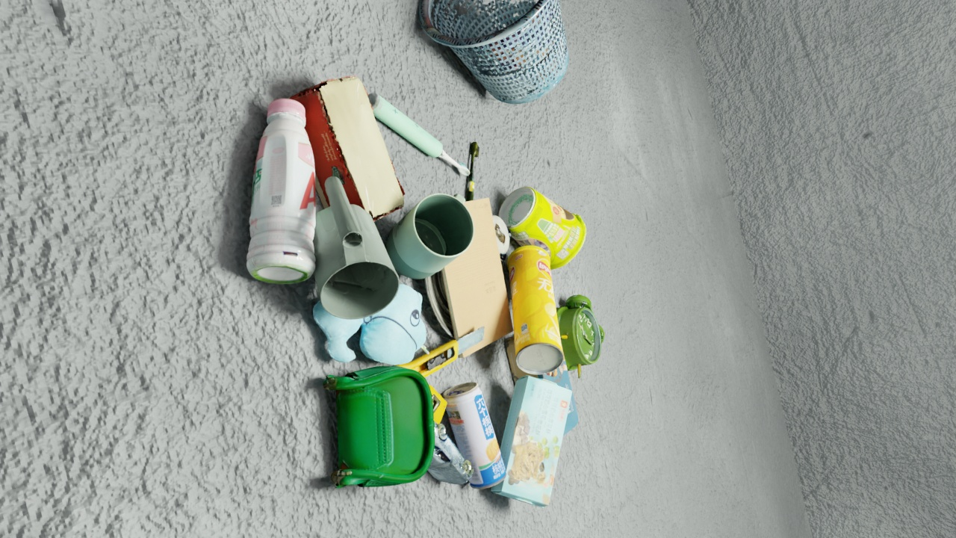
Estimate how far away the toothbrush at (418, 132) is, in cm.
98.0
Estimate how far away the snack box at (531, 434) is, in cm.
99.7
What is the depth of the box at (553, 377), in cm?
110.2
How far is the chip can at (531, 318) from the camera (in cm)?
105.3
